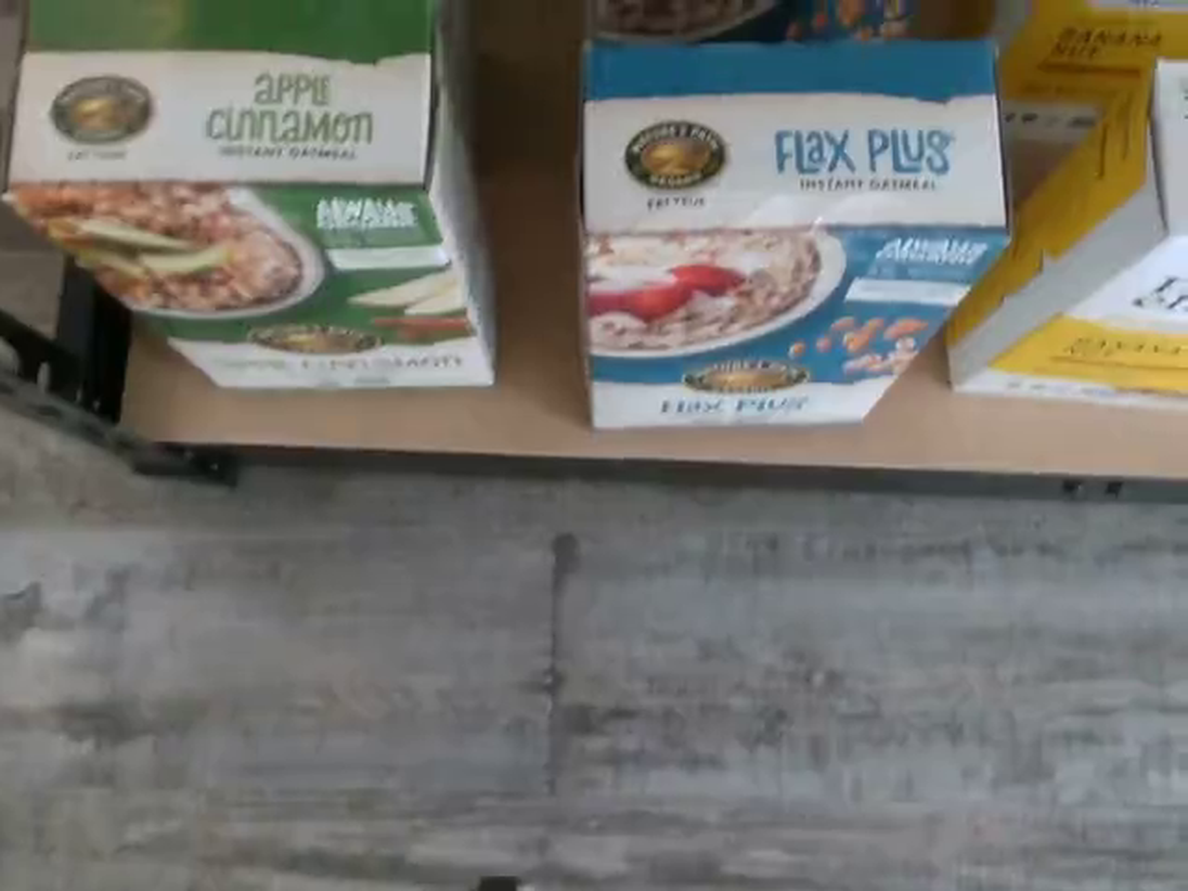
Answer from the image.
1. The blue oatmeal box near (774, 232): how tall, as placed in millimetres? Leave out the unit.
207
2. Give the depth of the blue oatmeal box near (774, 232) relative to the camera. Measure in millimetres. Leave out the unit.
326
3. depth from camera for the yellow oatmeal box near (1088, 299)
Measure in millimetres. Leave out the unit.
384
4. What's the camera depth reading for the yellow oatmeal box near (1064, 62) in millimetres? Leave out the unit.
471
